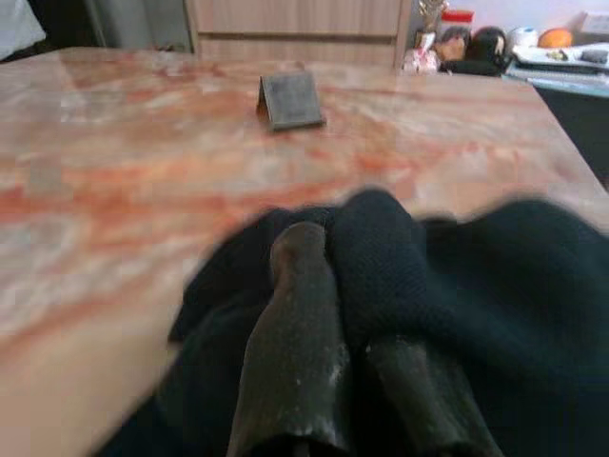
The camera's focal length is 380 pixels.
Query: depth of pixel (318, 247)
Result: Approximately 82 mm.
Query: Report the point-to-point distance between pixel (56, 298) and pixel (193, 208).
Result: Approximately 106 mm.
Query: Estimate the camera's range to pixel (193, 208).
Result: Approximately 280 mm.
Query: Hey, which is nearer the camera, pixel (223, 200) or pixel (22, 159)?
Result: Pixel (223, 200).
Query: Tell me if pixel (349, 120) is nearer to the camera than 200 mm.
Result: No.
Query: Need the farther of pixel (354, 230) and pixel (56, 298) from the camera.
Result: Pixel (56, 298).
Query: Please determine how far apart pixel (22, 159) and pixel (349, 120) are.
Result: Approximately 332 mm.
